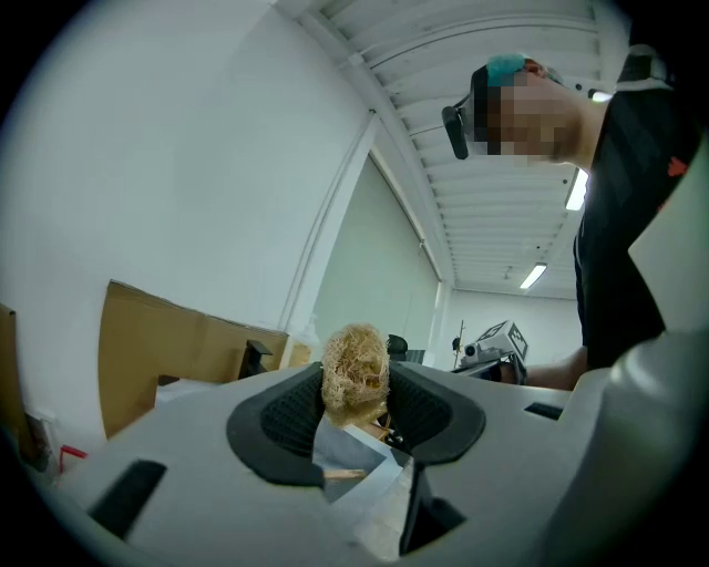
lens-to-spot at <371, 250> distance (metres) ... 1.50
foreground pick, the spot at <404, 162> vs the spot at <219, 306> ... spot at <219, 306>
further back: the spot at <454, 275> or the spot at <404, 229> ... spot at <454, 275>
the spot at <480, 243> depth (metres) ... 2.59
